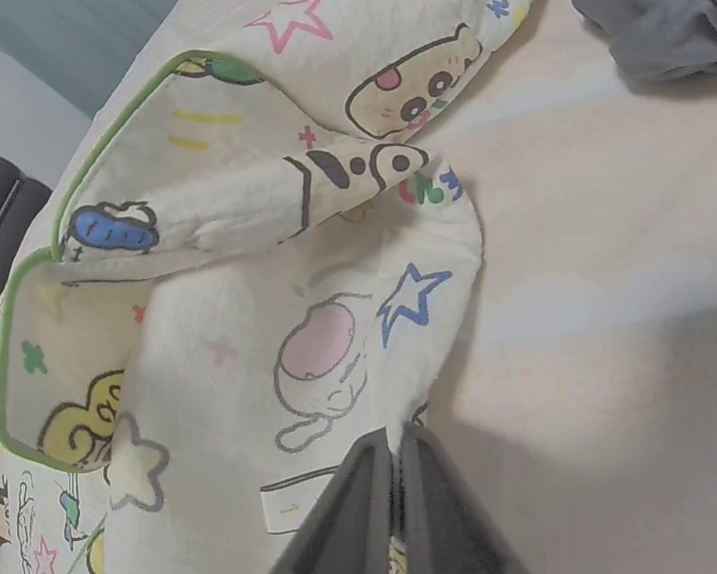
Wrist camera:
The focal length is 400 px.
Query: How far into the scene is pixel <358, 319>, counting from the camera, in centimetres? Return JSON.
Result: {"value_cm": 12.2}
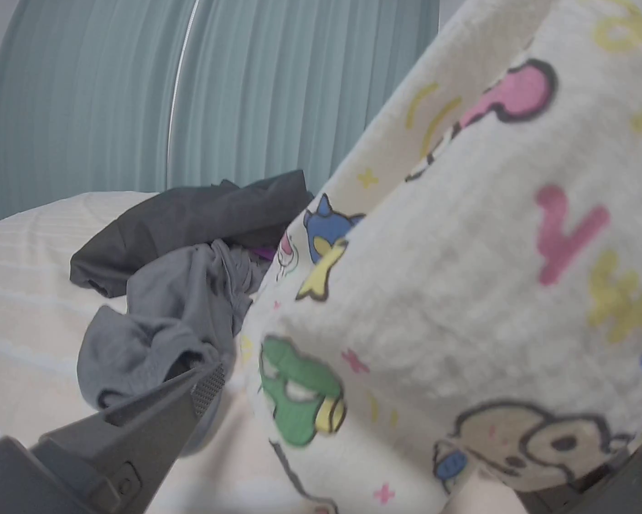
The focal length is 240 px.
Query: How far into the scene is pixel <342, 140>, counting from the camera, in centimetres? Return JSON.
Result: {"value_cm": 139.8}
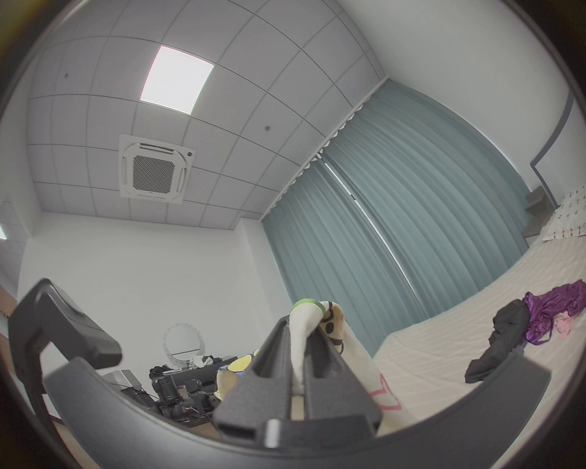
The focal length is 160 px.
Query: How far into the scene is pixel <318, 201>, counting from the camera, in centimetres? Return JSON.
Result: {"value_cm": 226.0}
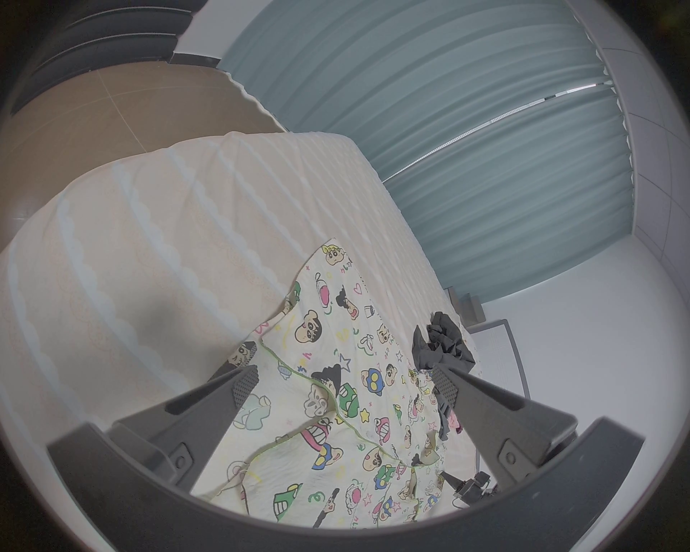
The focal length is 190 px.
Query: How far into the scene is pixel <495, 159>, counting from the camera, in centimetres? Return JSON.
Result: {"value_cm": 93.1}
